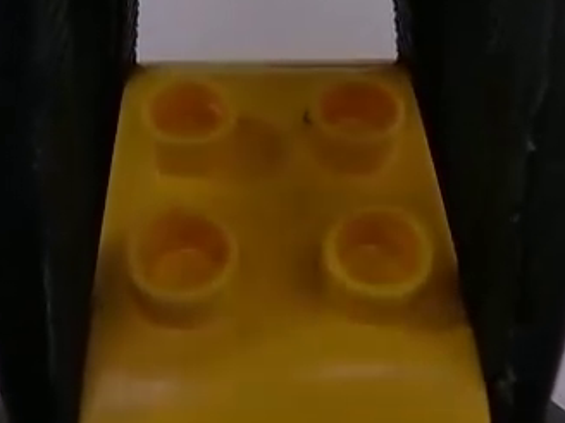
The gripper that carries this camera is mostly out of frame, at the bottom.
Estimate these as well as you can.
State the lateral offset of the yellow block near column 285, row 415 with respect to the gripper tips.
0.1 centimeters right
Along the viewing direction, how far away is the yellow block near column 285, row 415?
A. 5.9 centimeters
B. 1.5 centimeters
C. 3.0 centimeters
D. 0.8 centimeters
A
